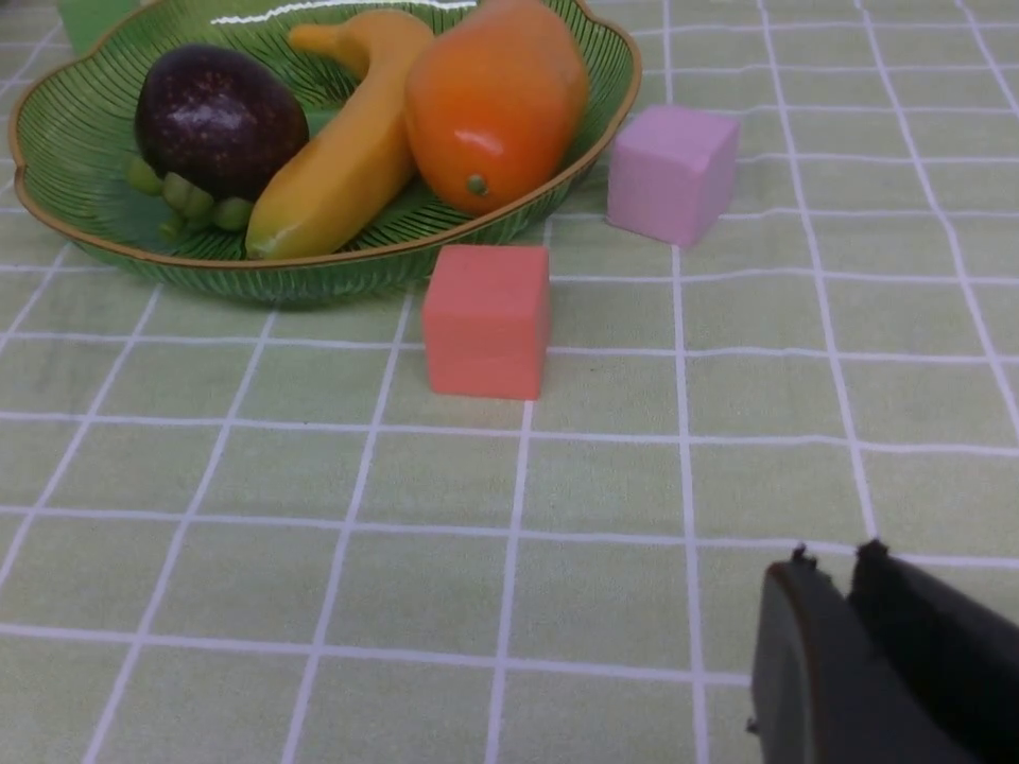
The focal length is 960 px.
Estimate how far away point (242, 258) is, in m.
0.359
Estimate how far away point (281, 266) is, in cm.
30.0
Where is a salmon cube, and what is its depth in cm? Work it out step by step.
Pixel: (486, 304)
Opposite edges: (484, 396), (487, 245)
Size in the image = √((487 − 484)² + (396 − 245)²) = 151 px
True size ≈ 4.8 cm
Distance from the camera = focal length × true size ÷ size in the image = 960 × 4.8 ÷ 151 = 30.5 cm
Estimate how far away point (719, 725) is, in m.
0.222
